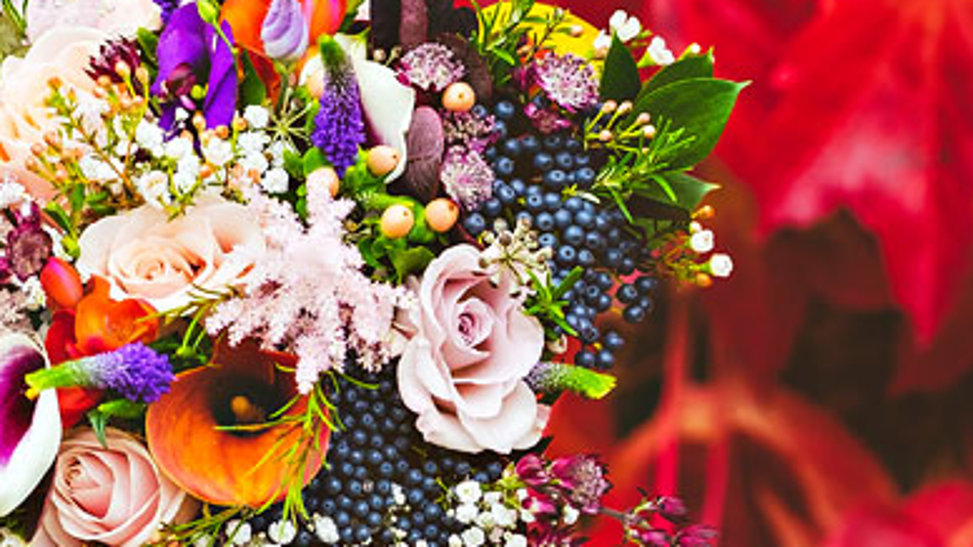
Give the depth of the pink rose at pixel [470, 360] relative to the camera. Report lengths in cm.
About 71.5 centimeters.

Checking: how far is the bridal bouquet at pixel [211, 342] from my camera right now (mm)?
About 712 millimeters.

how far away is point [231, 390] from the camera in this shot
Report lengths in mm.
About 711 millimeters.

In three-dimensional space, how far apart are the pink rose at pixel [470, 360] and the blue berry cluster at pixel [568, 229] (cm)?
About 5.0 centimeters.

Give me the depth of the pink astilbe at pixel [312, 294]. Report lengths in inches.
About 27.3 inches.

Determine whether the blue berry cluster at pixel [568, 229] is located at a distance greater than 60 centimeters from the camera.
Yep.

